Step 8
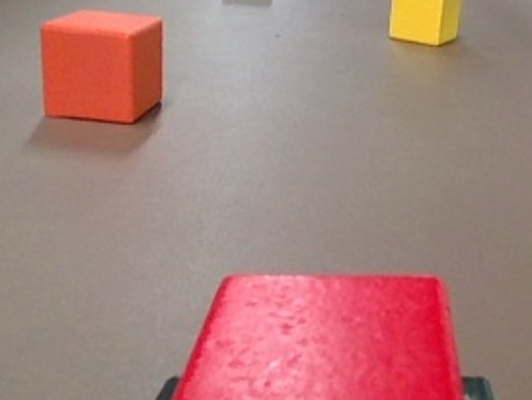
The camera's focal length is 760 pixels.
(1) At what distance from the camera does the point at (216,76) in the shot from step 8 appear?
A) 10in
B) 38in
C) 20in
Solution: C
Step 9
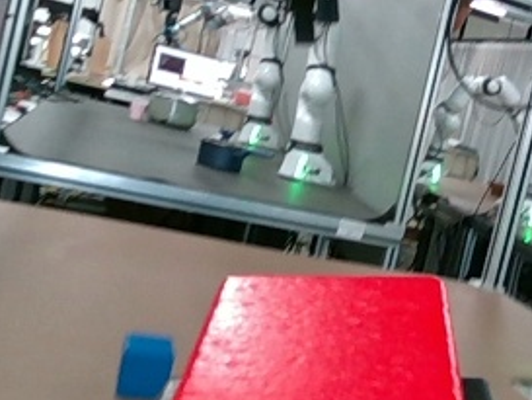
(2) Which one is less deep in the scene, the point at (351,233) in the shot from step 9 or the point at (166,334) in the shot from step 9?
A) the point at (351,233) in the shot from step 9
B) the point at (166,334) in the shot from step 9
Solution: B
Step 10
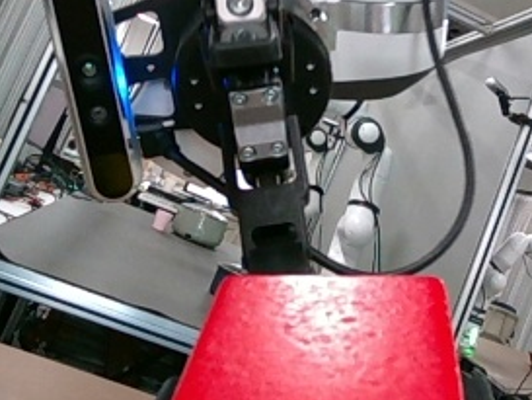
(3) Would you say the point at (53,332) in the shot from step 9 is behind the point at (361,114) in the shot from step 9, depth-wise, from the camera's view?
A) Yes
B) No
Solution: B
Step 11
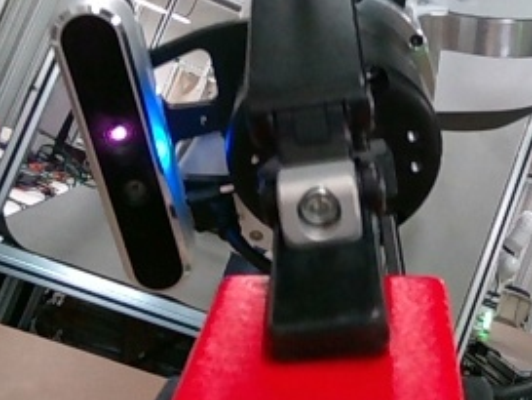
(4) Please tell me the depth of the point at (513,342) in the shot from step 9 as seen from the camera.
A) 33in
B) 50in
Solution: B
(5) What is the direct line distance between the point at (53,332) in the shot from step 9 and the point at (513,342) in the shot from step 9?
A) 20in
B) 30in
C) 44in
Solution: B
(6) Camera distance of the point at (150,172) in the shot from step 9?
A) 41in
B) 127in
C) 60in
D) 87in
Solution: D
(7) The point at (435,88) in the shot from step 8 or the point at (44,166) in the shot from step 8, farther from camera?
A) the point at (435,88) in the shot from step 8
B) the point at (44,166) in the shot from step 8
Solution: A
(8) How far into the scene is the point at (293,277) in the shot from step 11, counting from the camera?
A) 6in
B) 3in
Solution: A
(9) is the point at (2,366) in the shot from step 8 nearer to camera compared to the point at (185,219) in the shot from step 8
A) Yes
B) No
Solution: A
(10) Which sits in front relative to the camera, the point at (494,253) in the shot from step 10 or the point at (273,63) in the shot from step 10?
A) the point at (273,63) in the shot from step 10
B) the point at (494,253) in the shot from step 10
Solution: A
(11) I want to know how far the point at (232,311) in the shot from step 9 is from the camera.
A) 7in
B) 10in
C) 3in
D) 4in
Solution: A
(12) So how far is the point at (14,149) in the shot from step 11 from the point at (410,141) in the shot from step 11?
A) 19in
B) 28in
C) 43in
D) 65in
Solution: D
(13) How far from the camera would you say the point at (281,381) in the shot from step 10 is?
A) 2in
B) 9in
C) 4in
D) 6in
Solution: D
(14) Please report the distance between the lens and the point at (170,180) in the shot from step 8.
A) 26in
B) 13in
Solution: B
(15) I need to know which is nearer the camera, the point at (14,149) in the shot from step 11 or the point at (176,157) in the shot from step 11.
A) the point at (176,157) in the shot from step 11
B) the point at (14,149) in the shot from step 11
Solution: A
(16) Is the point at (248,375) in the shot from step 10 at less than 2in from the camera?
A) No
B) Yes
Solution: A
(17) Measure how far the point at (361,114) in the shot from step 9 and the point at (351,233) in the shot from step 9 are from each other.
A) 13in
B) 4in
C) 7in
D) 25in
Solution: D
